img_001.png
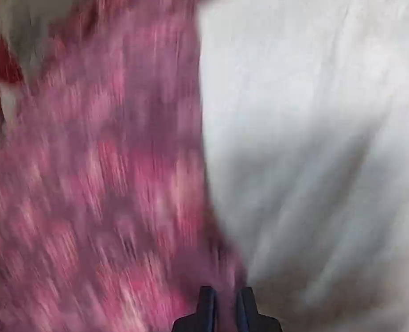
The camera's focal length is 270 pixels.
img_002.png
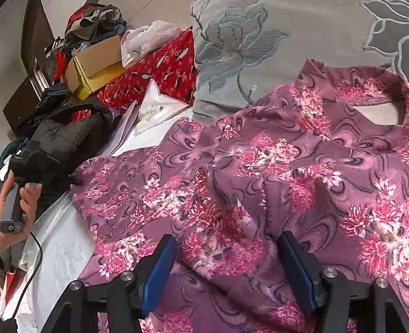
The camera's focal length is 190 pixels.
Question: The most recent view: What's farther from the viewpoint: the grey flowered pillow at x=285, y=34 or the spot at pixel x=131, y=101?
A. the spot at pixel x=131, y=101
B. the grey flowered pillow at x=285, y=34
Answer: A

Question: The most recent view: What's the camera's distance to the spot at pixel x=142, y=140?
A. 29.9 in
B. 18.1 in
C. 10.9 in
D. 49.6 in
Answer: B

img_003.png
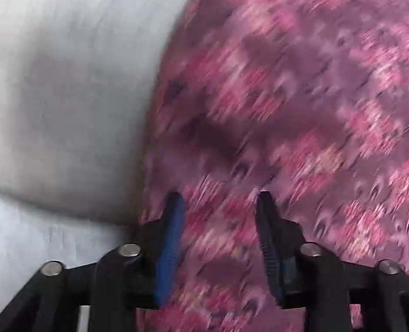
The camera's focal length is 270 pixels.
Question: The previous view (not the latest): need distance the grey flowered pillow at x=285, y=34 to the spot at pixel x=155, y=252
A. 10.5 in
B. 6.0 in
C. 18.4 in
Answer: A

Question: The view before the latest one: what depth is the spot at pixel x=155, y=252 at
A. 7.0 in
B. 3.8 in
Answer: B

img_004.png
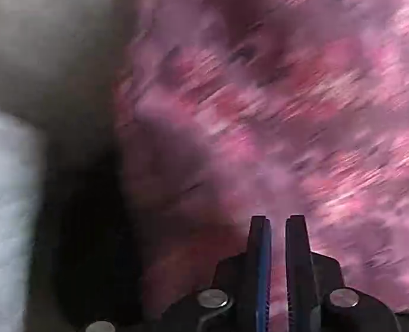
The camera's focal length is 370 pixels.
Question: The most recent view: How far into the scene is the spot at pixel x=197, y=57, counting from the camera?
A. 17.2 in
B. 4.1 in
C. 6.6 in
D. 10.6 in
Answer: C

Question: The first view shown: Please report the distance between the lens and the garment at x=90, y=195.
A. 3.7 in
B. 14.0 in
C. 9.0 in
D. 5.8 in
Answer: C

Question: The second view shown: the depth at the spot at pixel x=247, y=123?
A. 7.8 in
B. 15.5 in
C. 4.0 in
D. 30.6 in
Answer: A

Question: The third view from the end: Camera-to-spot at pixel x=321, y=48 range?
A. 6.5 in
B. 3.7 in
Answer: A

